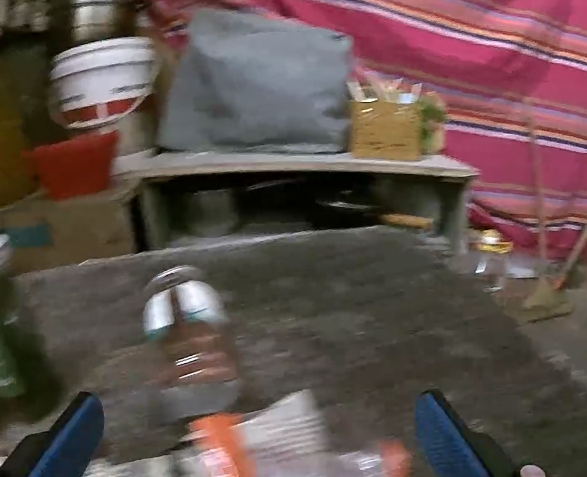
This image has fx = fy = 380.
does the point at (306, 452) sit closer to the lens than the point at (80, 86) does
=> Yes
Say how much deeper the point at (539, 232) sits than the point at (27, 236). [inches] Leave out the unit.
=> 24.2
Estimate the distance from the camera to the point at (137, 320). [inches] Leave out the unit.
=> 13.0
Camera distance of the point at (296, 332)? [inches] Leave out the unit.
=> 12.6
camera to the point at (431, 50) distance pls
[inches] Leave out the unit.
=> 41.9
